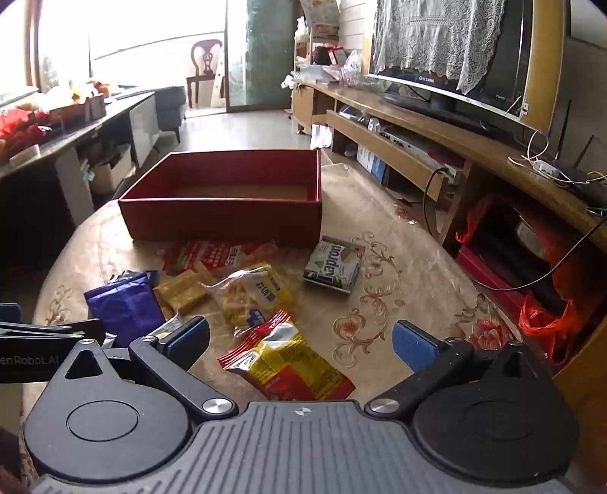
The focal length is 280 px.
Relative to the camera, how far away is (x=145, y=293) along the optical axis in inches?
10.27

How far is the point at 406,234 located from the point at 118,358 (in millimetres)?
392

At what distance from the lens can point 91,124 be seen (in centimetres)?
63.4

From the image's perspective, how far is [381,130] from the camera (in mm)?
720

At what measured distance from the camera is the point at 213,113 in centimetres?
243.0

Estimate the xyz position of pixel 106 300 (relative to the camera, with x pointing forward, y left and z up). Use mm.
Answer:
(235, 201, -44)

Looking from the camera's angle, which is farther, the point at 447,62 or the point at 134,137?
the point at 134,137

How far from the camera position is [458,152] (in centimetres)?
46.9

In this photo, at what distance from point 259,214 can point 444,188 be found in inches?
15.35

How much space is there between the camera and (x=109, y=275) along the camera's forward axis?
1.029 ft

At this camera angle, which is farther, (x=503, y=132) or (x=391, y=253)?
(x=503, y=132)

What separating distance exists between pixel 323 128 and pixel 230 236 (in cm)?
102.0

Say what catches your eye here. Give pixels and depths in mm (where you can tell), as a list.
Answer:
- wooden TV bench (436, 148)
- yellow chips bag (254, 293): 269 mm
- red flat packet (220, 256): 337 mm
- red-yellow packet (288, 361): 218 mm
- green-white carton (333, 263): 323 mm
- floral beige cloth (379, 315): 288 mm

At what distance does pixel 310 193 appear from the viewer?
470 mm

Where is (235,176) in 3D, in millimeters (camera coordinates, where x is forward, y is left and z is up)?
(482, 121, 143)

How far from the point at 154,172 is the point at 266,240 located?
244mm

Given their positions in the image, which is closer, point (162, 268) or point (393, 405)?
point (393, 405)

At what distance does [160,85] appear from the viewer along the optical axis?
1.474 metres
